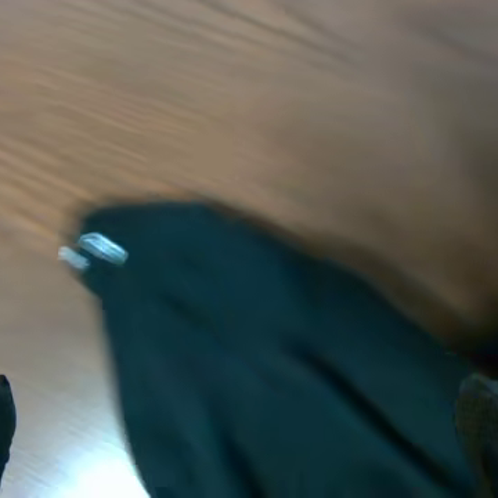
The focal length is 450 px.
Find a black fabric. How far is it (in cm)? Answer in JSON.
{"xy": [288, 386], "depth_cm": 26.5}
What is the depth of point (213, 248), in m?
0.291
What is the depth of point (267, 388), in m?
0.266
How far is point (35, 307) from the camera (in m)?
0.295
